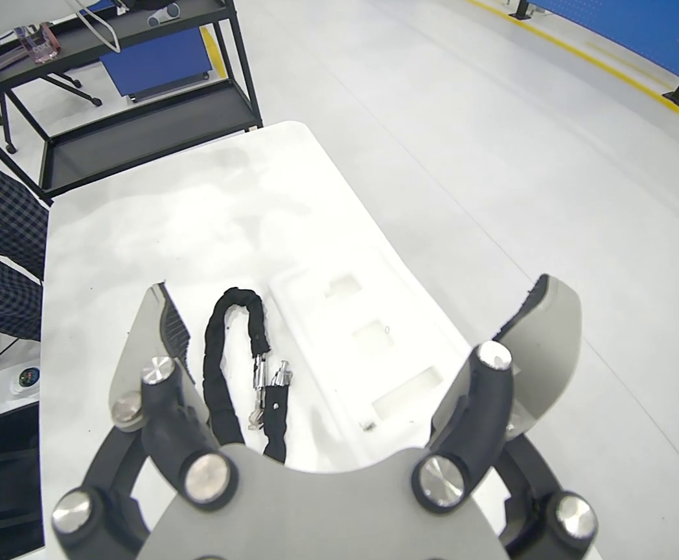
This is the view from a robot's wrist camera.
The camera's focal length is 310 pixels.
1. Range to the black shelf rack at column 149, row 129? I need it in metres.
around 1.1 meters
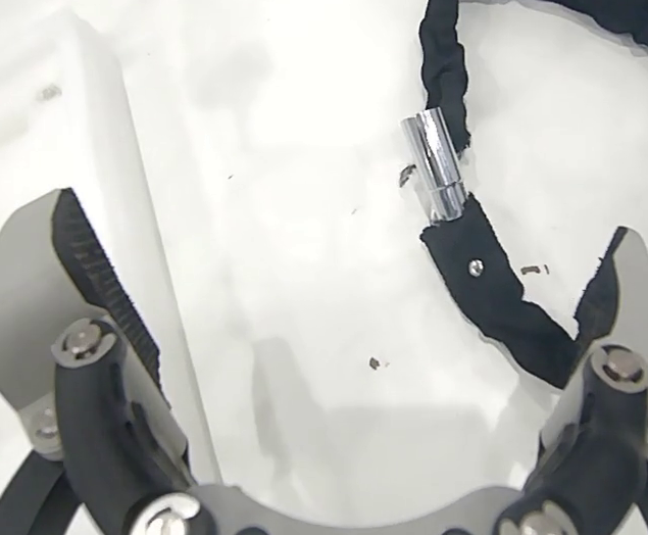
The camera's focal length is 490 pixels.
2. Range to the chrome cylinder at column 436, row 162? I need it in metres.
around 0.2 meters
